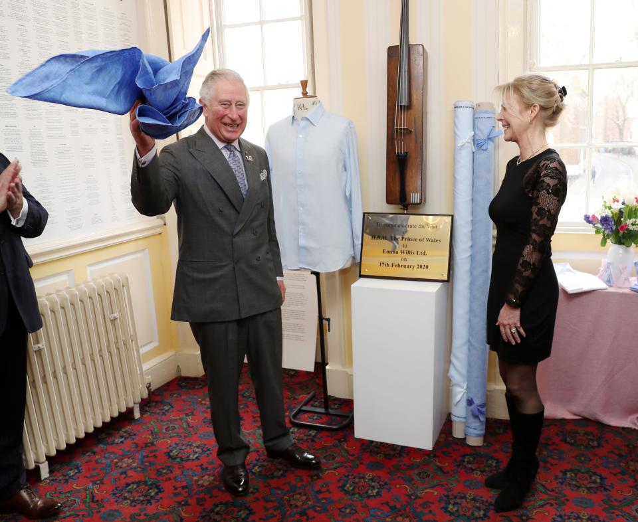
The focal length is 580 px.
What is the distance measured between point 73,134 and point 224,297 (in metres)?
1.39

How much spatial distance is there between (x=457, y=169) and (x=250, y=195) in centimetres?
100

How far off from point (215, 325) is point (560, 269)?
1792 mm

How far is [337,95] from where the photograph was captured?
9.97 feet

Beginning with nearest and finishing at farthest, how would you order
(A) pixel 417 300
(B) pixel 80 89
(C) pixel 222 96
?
(B) pixel 80 89
(C) pixel 222 96
(A) pixel 417 300

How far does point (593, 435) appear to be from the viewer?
2795 mm

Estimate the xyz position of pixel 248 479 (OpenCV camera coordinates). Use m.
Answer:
(-0.30, 0.93, 2.46)

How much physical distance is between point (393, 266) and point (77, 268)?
1.64 metres

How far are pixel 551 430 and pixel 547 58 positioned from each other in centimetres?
191

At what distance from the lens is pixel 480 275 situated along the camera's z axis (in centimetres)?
274

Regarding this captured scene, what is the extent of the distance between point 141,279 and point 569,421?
2524mm

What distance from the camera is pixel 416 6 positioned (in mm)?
2799

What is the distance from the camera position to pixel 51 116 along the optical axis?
113 inches

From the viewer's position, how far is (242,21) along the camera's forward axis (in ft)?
12.4

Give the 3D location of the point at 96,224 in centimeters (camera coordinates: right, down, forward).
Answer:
(-122, -20, 320)

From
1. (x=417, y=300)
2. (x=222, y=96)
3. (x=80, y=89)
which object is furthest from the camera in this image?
(x=417, y=300)

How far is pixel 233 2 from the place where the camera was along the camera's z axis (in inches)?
149

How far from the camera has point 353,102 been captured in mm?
3021

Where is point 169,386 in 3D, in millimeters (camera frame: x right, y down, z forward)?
(-938, 787, 3654)

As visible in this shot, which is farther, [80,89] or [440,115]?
[440,115]

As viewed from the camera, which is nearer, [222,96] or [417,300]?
[222,96]

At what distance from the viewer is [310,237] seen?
287cm
